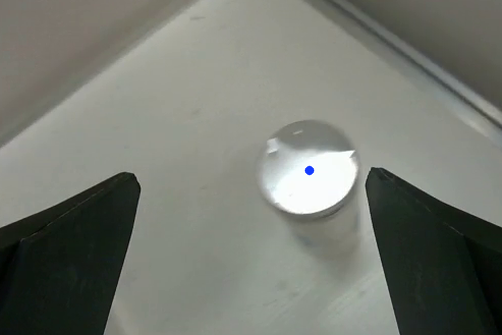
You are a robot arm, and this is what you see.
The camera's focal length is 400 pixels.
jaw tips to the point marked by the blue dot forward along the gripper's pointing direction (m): 0.05
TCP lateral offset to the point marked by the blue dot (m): right by 0.03
